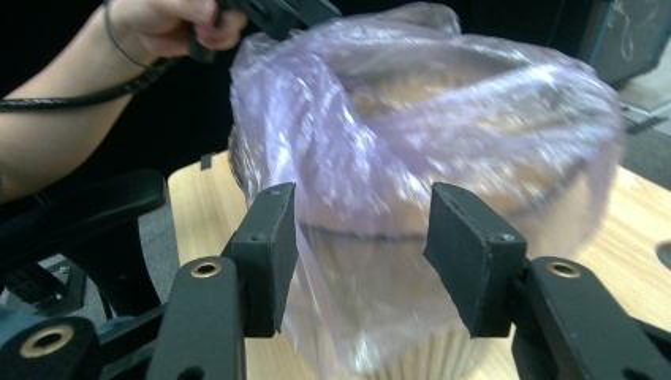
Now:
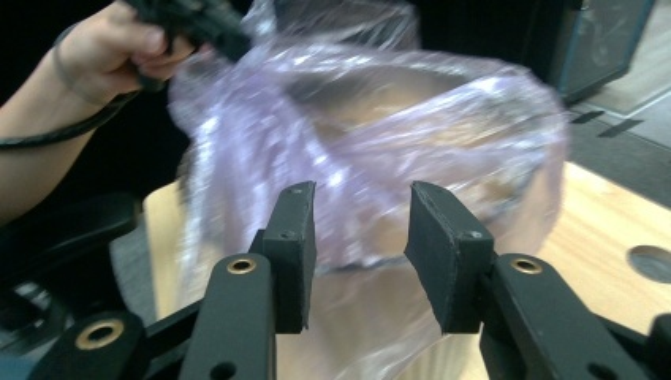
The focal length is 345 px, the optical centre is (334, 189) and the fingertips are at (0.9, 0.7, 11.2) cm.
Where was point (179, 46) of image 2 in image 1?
[233, 20]
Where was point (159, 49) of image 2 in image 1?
[211, 19]
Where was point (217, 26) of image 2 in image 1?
[267, 1]
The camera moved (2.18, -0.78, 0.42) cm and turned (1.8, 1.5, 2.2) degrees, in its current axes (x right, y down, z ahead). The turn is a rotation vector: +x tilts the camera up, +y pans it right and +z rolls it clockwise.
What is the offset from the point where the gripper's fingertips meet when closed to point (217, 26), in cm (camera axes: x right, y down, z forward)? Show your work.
In image 1: (267, 1)
Lens distortion: small
With the camera's turn undone = (267, 1) rotated by (-1.8, -1.5, -2.2) degrees = (252, 17)
Disparity in x = 252 - 217 = 35 px
Pixels from centre = 252 - 334 = -82 px
Depth = (focal length × move right - pixels from centre × move ahead) / disparity = (345 × 2.18 - (-82) × 0.42) / 35 = (752.1 - (-34.44)) / 35 = 786.54 / 35 = 22.5 cm
Right of the camera ≈ -7.7 cm
Down from the camera ≈ -10.8 cm
From the fingertips = (right, down, depth) - fingertips = (-7.7, -10.8, 22.5) - (0.9, 0.7, 11.2) = (-8.6, -11.5, 11.3) cm
Between the fingers? no
